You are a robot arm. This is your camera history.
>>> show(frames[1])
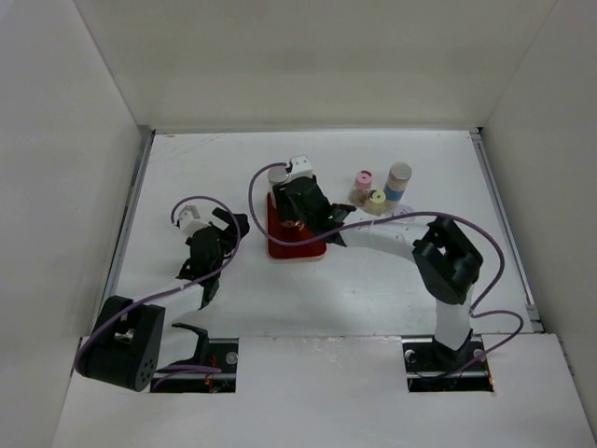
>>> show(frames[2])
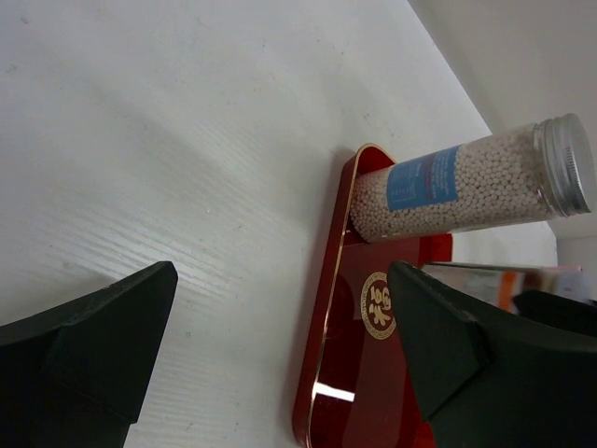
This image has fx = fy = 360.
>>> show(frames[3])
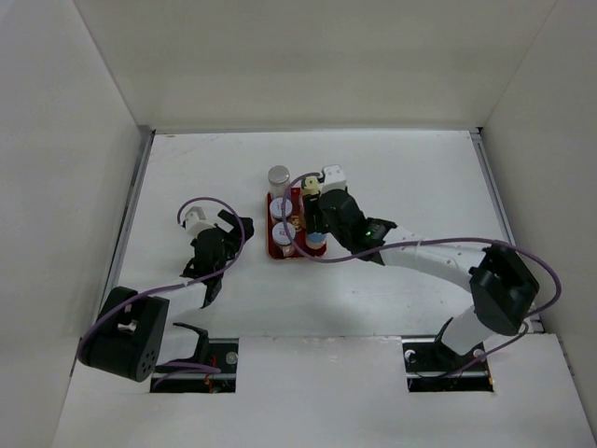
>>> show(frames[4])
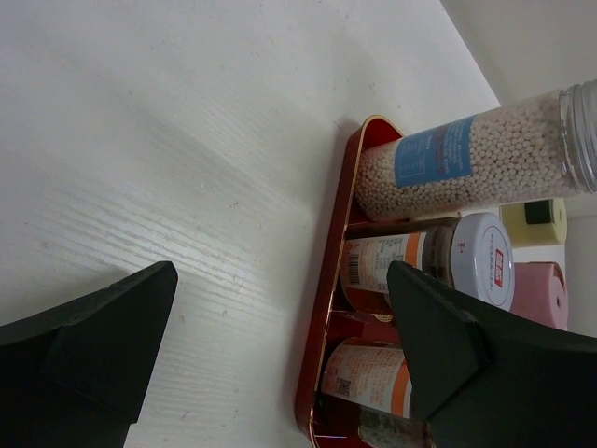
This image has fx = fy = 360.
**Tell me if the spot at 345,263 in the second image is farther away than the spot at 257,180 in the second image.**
yep

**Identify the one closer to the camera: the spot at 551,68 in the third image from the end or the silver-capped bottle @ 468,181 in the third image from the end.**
the silver-capped bottle @ 468,181 in the third image from the end

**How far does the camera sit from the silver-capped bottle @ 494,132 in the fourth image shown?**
20.1 cm

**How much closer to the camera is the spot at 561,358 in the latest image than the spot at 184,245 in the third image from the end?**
14.7 cm

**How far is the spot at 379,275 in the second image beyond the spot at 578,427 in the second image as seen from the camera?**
26.0 cm

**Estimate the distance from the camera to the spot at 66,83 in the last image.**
15.5 cm

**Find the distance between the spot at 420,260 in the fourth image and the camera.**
20.2 cm

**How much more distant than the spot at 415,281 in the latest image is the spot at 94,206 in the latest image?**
4.2 cm

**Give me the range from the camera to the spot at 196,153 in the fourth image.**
19.4 cm

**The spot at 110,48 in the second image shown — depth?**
18.5 cm

